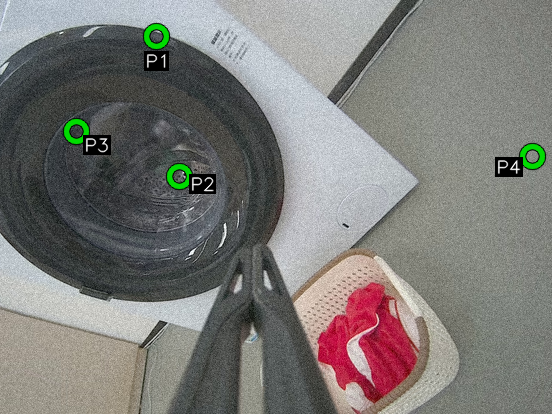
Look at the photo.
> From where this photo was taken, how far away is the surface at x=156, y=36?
34.6 cm.
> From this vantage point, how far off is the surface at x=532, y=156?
49.1 cm.
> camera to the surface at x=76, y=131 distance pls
43.1 cm.
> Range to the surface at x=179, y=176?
52.7 cm.
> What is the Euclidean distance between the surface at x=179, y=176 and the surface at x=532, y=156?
60.5 cm.
